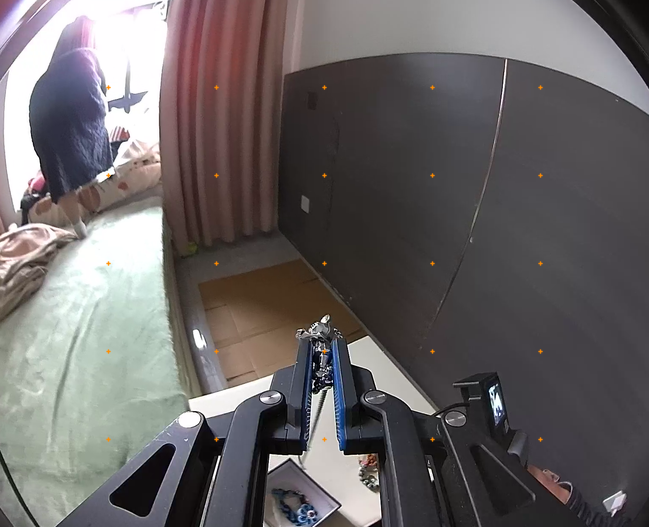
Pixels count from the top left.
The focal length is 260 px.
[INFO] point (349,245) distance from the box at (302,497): 1066mm
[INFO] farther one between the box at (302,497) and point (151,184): point (151,184)
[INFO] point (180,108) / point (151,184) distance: 530mm
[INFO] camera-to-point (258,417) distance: 63mm
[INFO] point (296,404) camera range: 72mm
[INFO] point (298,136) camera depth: 1443mm
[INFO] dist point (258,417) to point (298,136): 1607mm
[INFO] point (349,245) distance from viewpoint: 1242mm
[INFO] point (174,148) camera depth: 1215mm
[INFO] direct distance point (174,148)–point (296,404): 1589mm
